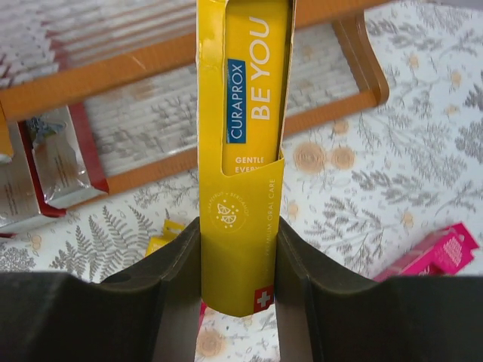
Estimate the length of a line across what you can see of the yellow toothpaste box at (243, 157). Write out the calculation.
Physical span ≈ 3.4 cm
Edge pixels: (199, 157), (282, 158)
Span in the image = sqrt((282 - 199)^2 + (158 - 157)^2) = 83 px
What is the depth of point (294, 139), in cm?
36.0
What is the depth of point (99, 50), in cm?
36.7
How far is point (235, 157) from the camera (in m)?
0.115
